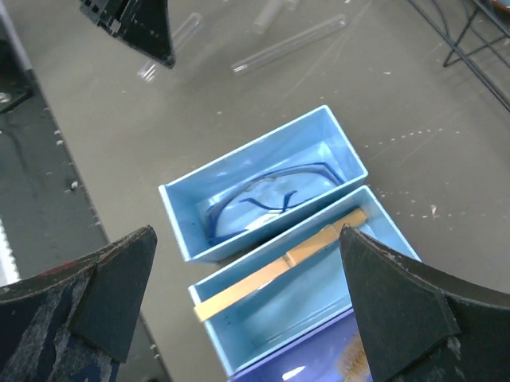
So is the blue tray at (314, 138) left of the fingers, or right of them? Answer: right
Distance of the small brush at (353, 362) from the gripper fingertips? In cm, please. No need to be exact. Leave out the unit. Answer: 17
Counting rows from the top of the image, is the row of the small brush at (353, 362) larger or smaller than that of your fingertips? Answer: larger
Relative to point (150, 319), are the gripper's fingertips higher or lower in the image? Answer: higher
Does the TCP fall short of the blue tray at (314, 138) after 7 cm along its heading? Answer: yes
